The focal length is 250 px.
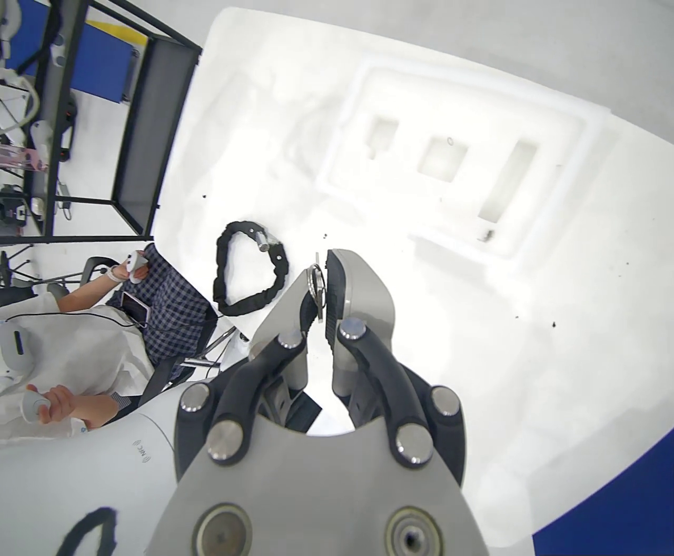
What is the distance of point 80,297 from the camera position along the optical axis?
2.667 ft

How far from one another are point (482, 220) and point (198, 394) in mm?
343

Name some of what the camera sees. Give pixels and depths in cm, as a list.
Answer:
- key (316, 284): 11.0 cm

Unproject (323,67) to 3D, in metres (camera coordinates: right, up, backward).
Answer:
(-0.008, 0.338, -0.406)

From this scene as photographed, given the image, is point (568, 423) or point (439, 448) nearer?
point (439, 448)

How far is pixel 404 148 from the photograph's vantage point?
34.1 centimetres

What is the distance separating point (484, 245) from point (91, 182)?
10.765 ft

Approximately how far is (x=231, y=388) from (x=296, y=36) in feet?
1.868

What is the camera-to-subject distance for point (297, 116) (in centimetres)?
44.1

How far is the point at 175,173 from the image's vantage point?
0.620m

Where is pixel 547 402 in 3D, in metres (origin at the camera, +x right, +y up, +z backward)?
(0.298, -0.181, -0.316)

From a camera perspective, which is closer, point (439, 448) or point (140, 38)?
point (439, 448)

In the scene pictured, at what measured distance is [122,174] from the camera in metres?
1.165

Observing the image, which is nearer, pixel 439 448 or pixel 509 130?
pixel 439 448

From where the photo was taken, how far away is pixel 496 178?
0.296 meters

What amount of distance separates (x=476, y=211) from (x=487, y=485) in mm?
416

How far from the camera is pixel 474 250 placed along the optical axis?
0.310 m

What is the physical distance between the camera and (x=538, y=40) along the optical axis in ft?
2.291
